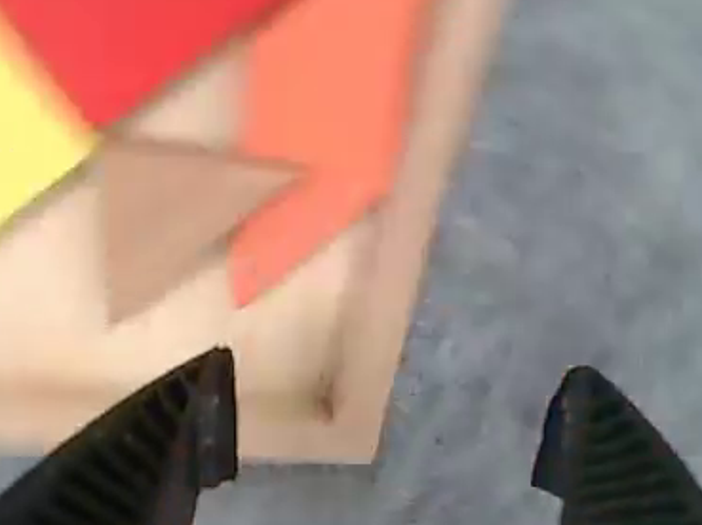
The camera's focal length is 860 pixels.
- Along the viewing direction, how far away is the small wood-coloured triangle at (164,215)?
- 160 mm.
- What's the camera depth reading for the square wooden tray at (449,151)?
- 169 mm.
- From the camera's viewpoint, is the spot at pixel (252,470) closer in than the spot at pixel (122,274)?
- No.
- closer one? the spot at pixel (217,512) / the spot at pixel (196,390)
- The spot at pixel (196,390).
